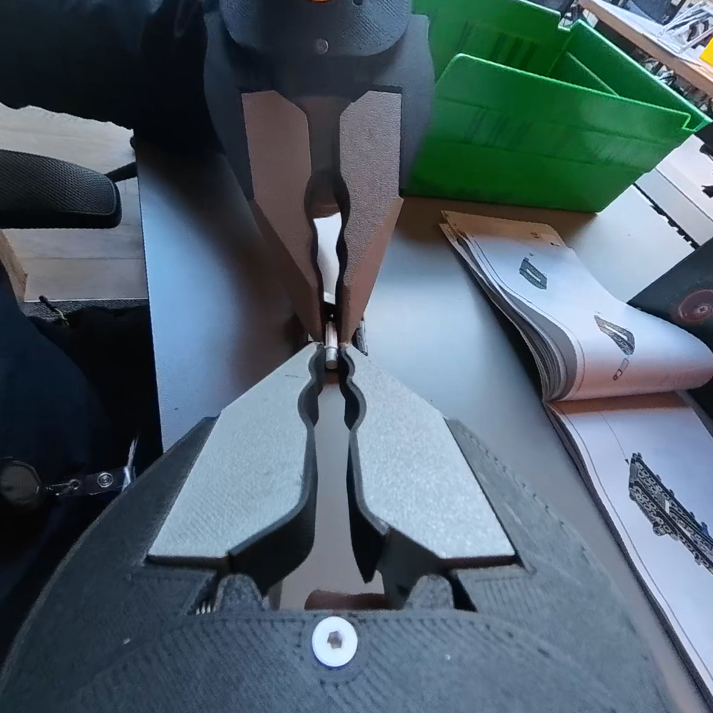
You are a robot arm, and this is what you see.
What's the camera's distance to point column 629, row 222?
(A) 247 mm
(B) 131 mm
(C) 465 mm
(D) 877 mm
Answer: C
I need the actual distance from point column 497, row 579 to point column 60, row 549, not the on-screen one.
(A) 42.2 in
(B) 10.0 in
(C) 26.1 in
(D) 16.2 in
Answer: B
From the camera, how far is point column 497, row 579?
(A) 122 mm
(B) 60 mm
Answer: B
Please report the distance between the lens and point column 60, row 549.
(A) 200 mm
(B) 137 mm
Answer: A
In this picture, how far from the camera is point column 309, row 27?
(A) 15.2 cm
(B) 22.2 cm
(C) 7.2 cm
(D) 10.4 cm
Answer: A
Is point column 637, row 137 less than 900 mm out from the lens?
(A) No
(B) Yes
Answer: B
